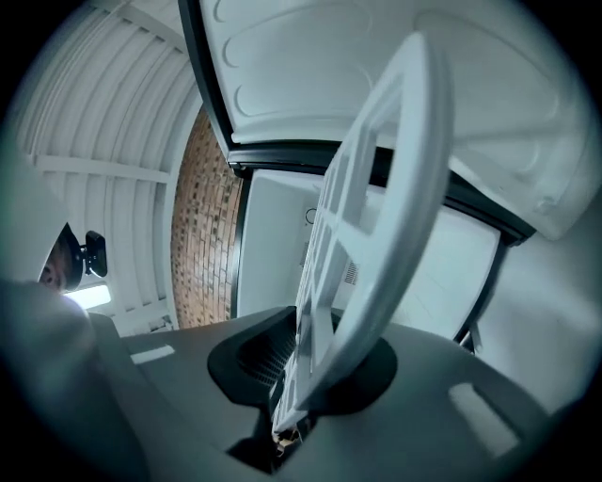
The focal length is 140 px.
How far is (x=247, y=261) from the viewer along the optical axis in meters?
0.274

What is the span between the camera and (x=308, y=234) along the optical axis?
421 mm

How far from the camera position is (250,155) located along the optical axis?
0.164 metres

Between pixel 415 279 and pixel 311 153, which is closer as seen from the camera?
pixel 311 153

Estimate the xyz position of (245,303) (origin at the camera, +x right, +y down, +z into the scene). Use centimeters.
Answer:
(-13.4, 15.0, 29.7)

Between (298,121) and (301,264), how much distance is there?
38.1 cm

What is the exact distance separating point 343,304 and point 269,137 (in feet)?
1.478

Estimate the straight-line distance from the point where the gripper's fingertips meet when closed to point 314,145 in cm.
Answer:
14.8

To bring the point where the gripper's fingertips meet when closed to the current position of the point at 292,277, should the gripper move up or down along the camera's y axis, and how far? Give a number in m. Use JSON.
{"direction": "down", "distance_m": 0.074}

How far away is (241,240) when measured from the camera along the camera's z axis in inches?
10.16

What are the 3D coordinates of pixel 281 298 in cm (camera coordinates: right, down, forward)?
(-6.9, 19.6, 43.5)

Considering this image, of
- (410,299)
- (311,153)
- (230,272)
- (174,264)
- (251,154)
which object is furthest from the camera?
(174,264)

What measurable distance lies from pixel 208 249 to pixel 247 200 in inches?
31.02

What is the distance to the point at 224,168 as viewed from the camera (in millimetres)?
728

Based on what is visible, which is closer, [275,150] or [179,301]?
[275,150]

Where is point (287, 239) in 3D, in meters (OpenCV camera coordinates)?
(-0.042, 0.003, 0.374)

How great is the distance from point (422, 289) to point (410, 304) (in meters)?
0.060

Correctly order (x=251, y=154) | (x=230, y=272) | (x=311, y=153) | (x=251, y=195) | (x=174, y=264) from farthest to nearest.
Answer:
1. (x=174, y=264)
2. (x=230, y=272)
3. (x=251, y=195)
4. (x=251, y=154)
5. (x=311, y=153)

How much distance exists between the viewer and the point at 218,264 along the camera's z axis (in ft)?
2.599

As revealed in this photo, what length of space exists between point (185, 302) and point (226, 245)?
0.897m

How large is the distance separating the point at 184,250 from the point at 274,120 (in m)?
1.247

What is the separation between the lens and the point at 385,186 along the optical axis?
152mm

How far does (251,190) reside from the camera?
236mm

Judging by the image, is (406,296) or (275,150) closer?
(275,150)

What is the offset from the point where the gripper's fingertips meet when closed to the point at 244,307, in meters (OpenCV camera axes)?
(-0.130, 0.107, 0.190)

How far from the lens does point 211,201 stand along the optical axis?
780 mm

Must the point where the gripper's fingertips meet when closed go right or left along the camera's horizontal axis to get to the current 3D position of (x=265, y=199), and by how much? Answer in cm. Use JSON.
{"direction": "left", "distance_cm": 6.5}
